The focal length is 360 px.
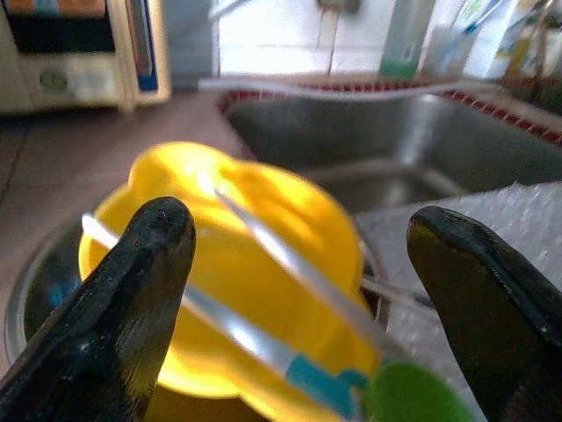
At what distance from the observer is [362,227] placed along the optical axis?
203mm

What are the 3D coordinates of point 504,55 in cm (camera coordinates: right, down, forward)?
(39.2, -27.0, 62.4)

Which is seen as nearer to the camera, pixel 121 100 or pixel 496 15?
pixel 121 100

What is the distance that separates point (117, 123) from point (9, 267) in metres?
0.19

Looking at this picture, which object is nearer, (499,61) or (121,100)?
(121,100)

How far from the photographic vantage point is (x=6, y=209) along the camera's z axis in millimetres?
223

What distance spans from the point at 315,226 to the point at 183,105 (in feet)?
0.93

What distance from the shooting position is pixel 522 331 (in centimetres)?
6.1

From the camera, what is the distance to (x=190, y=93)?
0.43 meters

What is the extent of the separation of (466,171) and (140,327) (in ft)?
1.93

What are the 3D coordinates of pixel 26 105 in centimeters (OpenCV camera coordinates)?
(-21.4, -8.6, 29.5)

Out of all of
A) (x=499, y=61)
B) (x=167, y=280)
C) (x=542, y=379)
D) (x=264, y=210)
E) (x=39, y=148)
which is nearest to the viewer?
(x=542, y=379)

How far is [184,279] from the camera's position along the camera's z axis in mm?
94

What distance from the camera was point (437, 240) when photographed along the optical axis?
0.09 meters

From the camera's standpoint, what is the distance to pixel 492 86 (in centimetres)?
59.2

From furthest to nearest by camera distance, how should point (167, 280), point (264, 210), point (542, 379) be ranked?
point (264, 210), point (167, 280), point (542, 379)

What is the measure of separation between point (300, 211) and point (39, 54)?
257mm

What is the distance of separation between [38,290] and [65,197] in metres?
0.11

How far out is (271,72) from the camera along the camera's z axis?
0.54 m

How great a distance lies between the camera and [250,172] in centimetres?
19.1

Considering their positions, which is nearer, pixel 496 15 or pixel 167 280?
pixel 167 280

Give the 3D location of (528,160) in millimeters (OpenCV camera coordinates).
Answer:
(327, -64, 471)

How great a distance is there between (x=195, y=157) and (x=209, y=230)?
0.04 m
